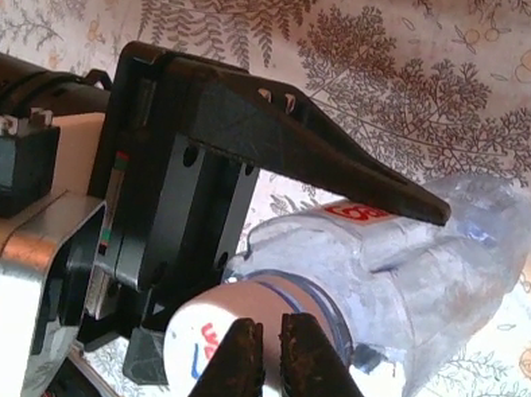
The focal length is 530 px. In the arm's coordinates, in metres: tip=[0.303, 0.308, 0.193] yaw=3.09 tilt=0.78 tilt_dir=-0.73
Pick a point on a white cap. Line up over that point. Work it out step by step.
White cap: pixel (266, 296)
Going straight down, the gripper lands at: (348, 306)
Error right in the image ≈ -0.006 m
Error up in the image ≈ 0.007 m
Image right, in the arm's axes = (cos(yaw), sin(yaw)) = (cos(3.09), sin(3.09)) = (-0.999, 0.052)
Image up, in the arm's axes = (-sin(yaw), cos(yaw)) = (-0.052, -0.999)
Move = error right × image right + error up × image up = -0.006 × (-0.999, 0.052) + 0.007 × (-0.052, -0.999) = (0.006, -0.007) m
Goal = tip + move = (0.303, 0.308) + (0.006, -0.007) = (0.309, 0.301) m
Distance to move = √(0.006² + (-0.007)²) = 0.009 m
Lined up to begin with (within 0.02 m)? 0.009 < 0.02, so yes
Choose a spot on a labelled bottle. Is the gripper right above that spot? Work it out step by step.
Labelled bottle: pixel (400, 290)
Going straight down, the gripper lands at: (348, 306)
Error right in the image ≈ 0.005 m
Error up in the image ≈ 0.001 m
Image right, in the arm's axes = (cos(yaw), sin(yaw)) = (cos(3.09), sin(3.09)) = (-0.999, 0.052)
Image up, in the arm's axes = (-sin(yaw), cos(yaw)) = (-0.052, -0.999)
Move = error right × image right + error up × image up = 0.005 × (-0.999, 0.052) + 0.001 × (-0.052, -0.999) = (-0.005, -0.001) m
Goal = tip + move = (0.303, 0.308) + (-0.005, -0.001) = (0.298, 0.307) m
Distance to move = √((-0.005)² + (-0.001)²) = 0.005 m
Lined up (within 0.02 m)? 0.005 < 0.02, so yes
